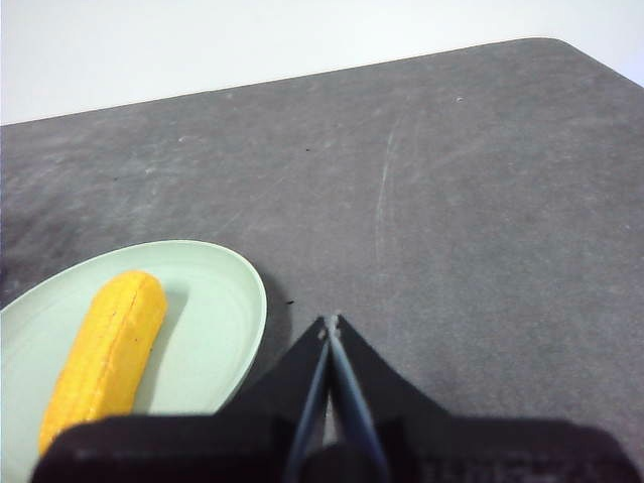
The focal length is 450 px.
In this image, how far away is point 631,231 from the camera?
0.313 metres

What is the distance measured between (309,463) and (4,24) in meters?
0.852

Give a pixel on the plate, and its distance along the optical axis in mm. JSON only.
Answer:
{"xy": [218, 321], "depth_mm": 305}

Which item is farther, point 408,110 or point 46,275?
point 408,110

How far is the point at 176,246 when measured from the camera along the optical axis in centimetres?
35.2

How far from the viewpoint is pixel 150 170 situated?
53.5 cm

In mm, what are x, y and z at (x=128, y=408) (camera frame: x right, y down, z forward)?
(-105, 91, 252)

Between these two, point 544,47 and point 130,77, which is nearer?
point 544,47

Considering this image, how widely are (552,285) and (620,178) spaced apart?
14.7cm

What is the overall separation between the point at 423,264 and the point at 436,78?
407 mm

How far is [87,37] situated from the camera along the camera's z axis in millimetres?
698

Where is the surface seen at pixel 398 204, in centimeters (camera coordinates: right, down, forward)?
(6.6, -3.2, 39.2)

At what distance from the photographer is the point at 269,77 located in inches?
28.87

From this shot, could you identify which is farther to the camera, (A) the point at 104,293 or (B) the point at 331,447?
(A) the point at 104,293

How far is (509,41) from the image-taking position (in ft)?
2.343

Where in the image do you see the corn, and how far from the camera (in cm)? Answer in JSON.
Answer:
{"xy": [105, 352], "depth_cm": 25.0}

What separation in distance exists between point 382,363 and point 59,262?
1.283ft

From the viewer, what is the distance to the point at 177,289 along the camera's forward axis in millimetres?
338

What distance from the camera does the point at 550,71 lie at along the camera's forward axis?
58.2cm
